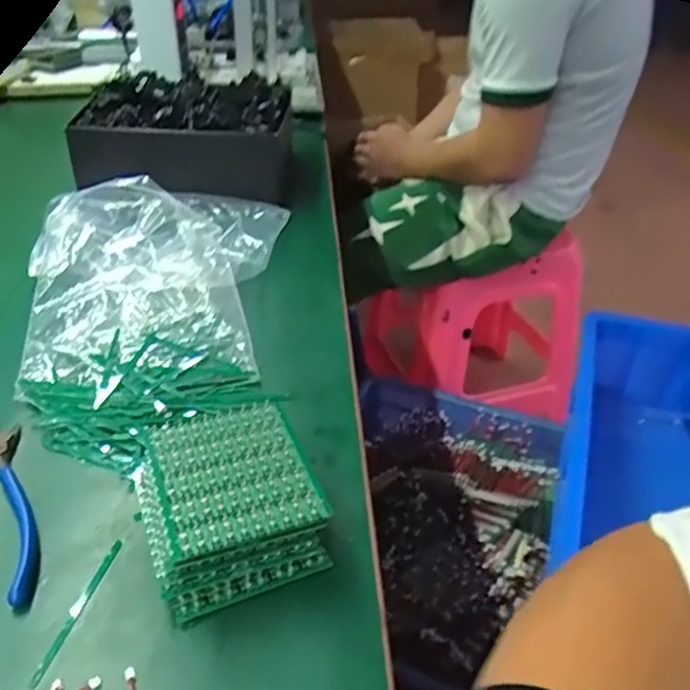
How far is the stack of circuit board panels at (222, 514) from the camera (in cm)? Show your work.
Edge pixels: (190, 419), (260, 594)
Physical span ≈ 10.6 cm
Span in pixels = √((260 − 190)² + (594 − 419)²) = 188 px
Focal length ≈ 670 px
Depth = focal length × physical span ÷ span in pixels = 670 × 10.6 ÷ 188 = 37.8 cm
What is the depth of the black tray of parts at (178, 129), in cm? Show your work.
Edge pixels: (66, 125), (291, 143)
Physical span ≈ 25.7 cm
Span in pixels = √((291 − 66)² + (143 − 125)²) = 226 px
Depth = focal length × physical span ÷ span in pixels = 670 × 25.7 ÷ 226 = 76.2 cm
